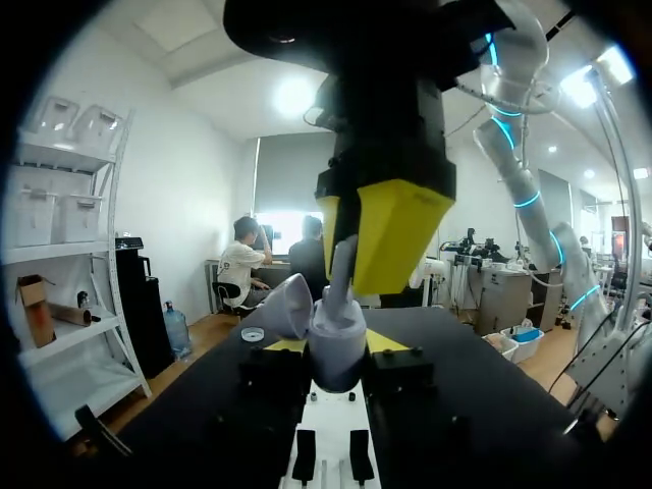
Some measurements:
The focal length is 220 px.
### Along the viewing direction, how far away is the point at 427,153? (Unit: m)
around 0.051 m

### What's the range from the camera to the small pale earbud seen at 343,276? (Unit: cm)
around 7.5 cm

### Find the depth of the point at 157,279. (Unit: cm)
around 110.4 cm

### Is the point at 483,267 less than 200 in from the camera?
yes

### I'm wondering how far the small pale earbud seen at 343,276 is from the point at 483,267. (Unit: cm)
around 211.6 cm

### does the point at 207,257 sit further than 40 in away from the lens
yes

